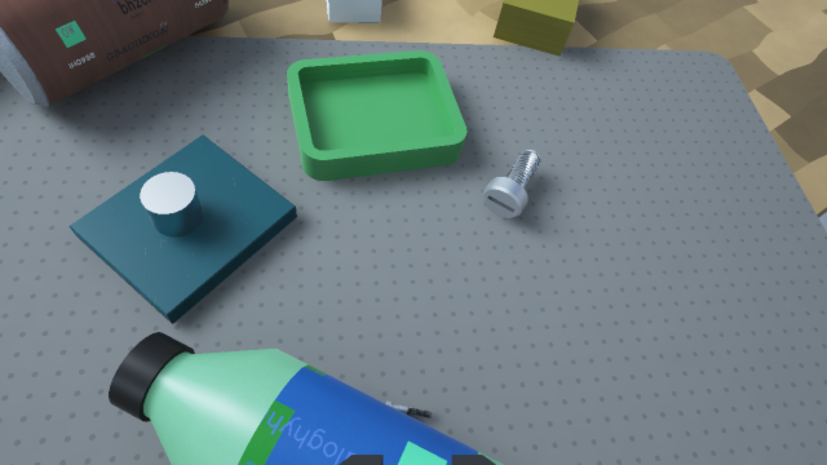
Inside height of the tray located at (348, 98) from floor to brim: 1.2 centimeters
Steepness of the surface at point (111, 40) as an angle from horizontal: 85°
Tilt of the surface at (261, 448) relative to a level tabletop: 14°
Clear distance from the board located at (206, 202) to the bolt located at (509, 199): 9.8 centimeters
